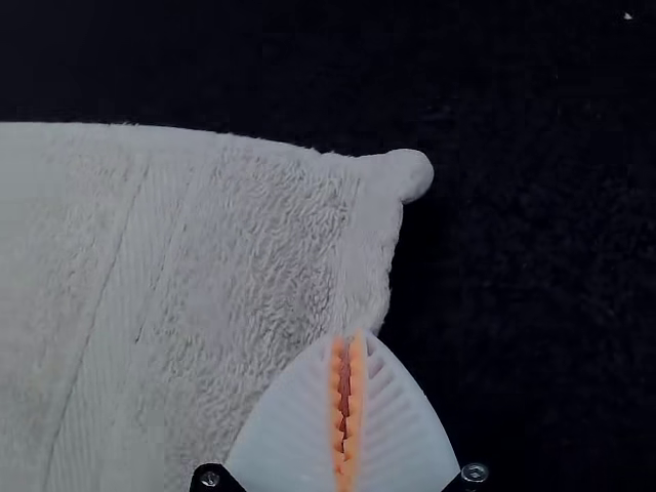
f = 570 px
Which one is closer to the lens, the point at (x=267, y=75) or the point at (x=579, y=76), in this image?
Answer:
point at (x=579, y=76)
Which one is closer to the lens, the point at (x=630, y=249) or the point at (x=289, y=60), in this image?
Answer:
point at (x=630, y=249)
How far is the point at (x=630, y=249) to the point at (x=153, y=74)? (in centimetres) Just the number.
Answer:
14.7
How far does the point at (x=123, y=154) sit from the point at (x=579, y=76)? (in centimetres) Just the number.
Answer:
13.0
